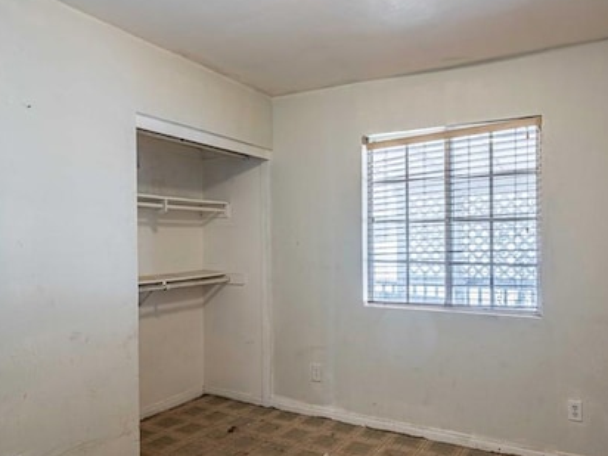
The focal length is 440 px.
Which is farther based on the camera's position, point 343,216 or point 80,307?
point 343,216

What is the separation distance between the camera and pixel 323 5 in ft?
7.02

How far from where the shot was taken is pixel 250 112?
11.2ft

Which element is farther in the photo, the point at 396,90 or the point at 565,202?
the point at 396,90

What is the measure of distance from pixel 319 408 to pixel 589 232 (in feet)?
7.37

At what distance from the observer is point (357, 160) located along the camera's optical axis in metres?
3.17

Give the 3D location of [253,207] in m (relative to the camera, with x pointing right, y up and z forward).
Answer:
(-0.39, 0.16, 3.64)

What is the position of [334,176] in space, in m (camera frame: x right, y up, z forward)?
(0.24, 0.38, 3.27)

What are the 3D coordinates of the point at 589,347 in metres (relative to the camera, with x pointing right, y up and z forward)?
(1.62, -0.68, 2.24)

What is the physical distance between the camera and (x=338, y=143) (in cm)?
326

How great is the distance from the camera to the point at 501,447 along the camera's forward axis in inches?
98.3

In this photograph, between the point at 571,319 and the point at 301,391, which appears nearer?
the point at 571,319

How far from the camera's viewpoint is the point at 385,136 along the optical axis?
10.1 feet

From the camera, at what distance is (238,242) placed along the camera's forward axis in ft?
12.2

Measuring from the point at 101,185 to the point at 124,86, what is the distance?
0.57 meters

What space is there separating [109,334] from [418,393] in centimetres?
190

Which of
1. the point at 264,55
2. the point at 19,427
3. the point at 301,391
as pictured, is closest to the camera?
the point at 19,427

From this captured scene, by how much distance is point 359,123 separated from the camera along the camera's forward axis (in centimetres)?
316

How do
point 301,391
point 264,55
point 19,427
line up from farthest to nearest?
point 301,391 → point 264,55 → point 19,427

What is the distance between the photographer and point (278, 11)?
2.23 meters

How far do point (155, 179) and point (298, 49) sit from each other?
165 cm

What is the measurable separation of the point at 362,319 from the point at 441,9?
6.60 ft

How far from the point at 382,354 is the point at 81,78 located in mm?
2395
